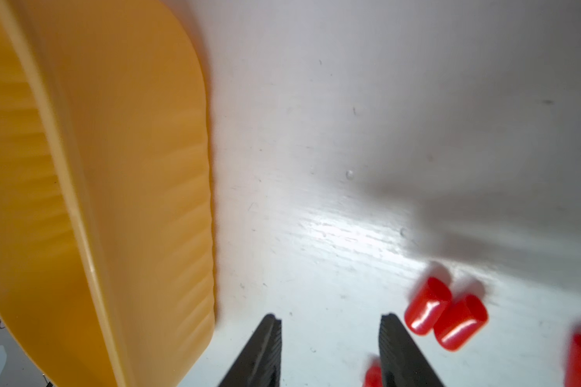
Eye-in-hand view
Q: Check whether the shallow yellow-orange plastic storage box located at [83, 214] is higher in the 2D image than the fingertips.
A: yes
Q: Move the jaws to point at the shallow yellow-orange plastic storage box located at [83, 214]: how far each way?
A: 7.6 cm to the left and 4.2 cm up
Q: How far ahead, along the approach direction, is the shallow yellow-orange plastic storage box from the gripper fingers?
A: 0.5 cm
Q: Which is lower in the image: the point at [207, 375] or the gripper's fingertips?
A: the point at [207, 375]
